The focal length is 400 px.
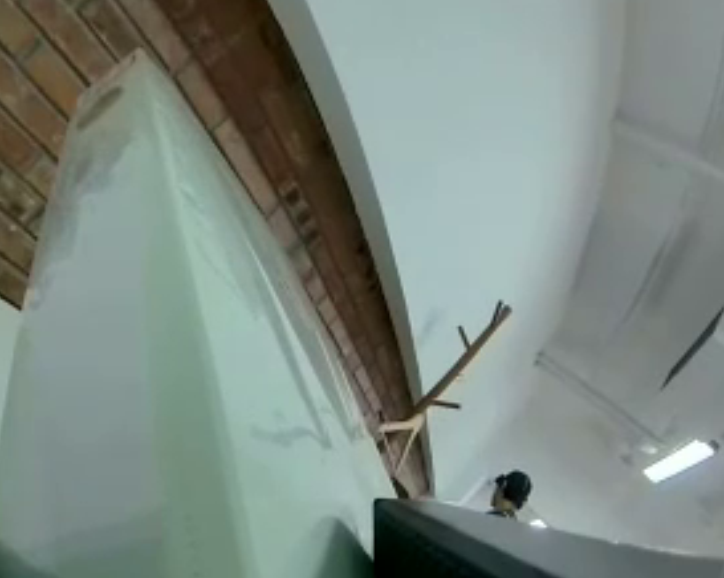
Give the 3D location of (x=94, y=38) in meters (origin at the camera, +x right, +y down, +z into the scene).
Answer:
(-0.338, -0.375, 0.437)

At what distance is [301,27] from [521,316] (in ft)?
6.294

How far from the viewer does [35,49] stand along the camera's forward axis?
37.9 centimetres

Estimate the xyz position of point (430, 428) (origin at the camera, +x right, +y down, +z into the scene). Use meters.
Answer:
(0.388, 0.715, 2.171)

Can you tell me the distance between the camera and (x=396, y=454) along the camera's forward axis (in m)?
1.285

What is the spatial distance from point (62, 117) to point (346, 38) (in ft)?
1.475

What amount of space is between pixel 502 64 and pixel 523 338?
1862mm

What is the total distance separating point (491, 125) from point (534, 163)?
0.378 meters

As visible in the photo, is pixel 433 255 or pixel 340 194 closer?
pixel 340 194

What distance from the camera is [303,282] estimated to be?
40.78 inches

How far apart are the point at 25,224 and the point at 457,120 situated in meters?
0.887

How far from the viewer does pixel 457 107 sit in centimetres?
89.8

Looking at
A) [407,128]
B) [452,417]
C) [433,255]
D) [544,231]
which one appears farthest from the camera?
[452,417]

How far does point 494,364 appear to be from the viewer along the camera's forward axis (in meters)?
2.319

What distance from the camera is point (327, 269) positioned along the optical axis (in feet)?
3.560

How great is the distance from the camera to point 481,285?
60.43 inches

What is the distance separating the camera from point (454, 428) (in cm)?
256.8

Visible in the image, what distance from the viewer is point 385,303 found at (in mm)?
1415

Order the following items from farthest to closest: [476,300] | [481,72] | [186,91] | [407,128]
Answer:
1. [476,300]
2. [481,72]
3. [407,128]
4. [186,91]

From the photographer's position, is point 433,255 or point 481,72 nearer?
point 481,72

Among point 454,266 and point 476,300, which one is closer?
point 454,266

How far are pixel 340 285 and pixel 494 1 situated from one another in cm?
77.8

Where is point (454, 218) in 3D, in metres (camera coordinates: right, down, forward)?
(0.248, -0.183, 1.138)
